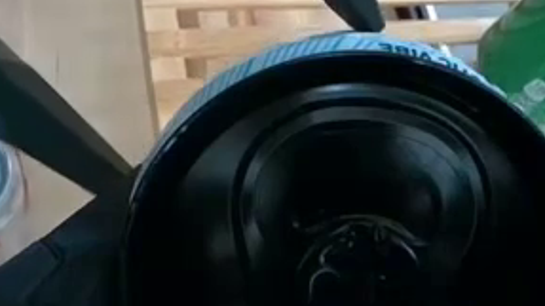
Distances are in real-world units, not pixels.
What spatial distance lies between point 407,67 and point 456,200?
1.7 cm

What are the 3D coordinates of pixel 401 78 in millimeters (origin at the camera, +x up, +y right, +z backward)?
(8, 14, -68)

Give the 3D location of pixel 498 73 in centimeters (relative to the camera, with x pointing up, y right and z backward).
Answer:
(4.2, 11.9, -31.8)

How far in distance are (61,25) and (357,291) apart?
439mm

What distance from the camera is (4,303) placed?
0.209 feet

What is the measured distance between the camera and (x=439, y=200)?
0.236 ft

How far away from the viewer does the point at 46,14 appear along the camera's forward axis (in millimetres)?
462

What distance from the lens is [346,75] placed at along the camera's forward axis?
6.8 centimetres

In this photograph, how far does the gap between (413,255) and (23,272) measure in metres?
0.043

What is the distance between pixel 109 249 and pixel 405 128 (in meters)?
0.038

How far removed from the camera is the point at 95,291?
2.72 inches

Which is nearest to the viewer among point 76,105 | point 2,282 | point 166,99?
point 2,282

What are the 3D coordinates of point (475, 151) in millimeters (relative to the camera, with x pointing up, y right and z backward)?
(0, 23, -70)

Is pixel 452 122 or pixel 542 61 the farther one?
pixel 542 61

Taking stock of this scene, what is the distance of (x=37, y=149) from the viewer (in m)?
0.134

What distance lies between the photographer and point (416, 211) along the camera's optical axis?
72mm

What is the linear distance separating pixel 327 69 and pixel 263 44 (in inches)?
9.63

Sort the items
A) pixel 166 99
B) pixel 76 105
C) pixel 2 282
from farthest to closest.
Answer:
pixel 76 105 → pixel 166 99 → pixel 2 282

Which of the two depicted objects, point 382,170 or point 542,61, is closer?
point 382,170

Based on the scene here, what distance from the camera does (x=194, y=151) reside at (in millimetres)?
69

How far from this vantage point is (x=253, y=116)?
2.72 inches
